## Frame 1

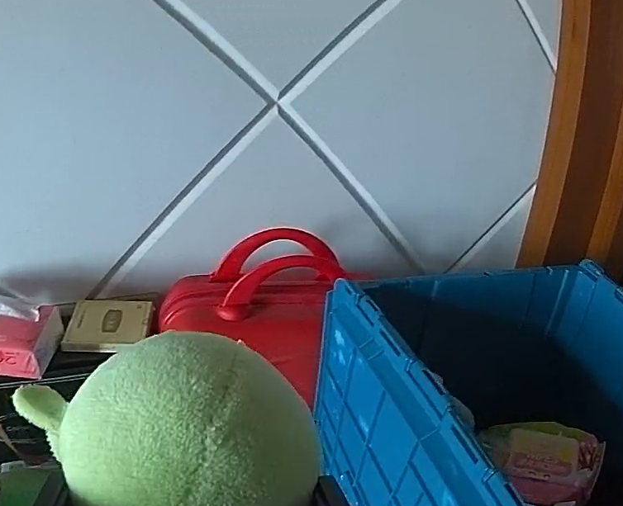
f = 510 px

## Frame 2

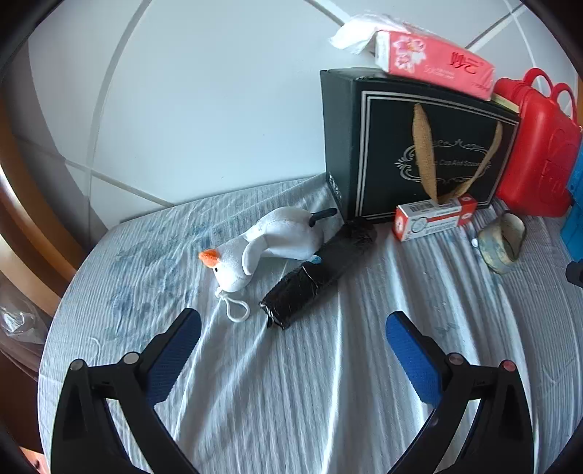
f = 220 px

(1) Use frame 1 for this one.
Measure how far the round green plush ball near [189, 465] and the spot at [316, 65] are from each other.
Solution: 24.4 in
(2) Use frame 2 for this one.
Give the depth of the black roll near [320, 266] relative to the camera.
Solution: 8.5 in
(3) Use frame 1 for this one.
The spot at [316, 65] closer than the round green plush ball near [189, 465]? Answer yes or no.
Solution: No
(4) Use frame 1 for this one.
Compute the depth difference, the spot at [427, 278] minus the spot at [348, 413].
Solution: 3.6 in
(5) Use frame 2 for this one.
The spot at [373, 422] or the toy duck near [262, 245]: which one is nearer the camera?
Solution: The spot at [373, 422]
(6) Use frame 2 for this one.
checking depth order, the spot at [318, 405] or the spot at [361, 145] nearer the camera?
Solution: The spot at [318, 405]
